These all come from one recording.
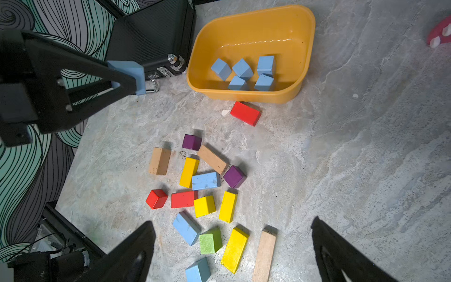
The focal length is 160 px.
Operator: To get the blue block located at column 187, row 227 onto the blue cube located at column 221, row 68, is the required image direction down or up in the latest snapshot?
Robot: up
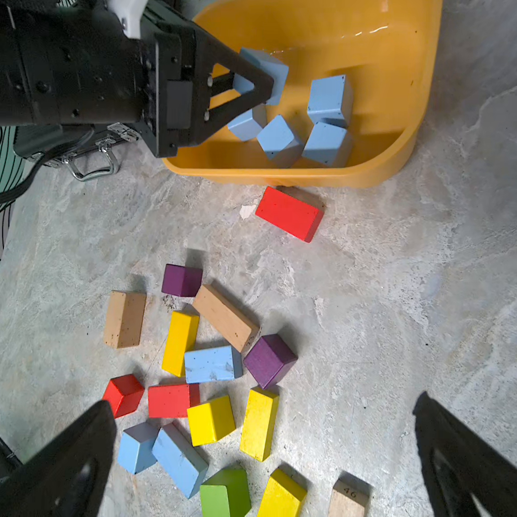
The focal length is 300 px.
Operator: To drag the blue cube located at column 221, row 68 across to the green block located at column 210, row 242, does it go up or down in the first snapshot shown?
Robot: down
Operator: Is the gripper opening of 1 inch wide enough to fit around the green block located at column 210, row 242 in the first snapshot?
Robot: no
